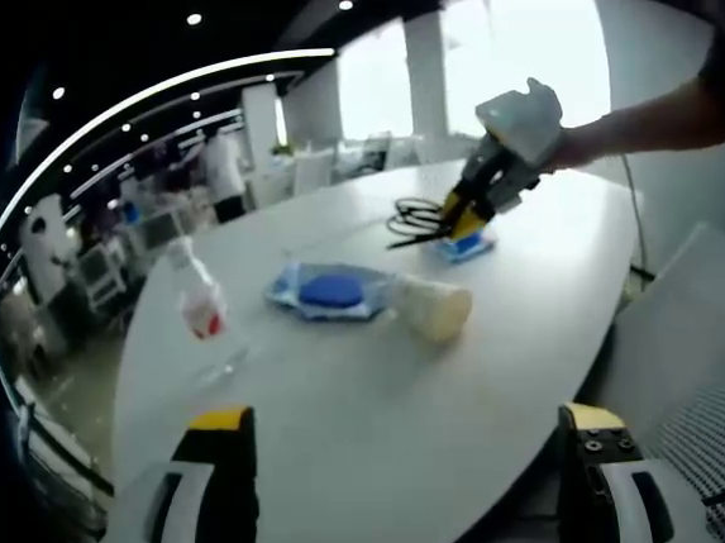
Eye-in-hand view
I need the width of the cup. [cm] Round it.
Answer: 6 centimetres
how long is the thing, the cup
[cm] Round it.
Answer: 9 centimetres
